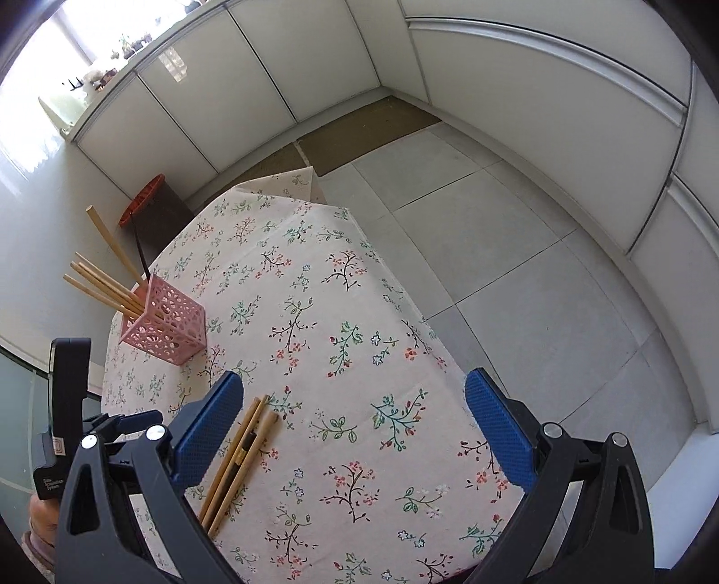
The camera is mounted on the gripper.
| estimated depth of pixel <406, 522> | 16.1 cm |
| pixel <586, 209> vs pixel <304, 336> depth delta | 12.0 cm |
| pixel <253, 378> camera range | 27.2 cm |
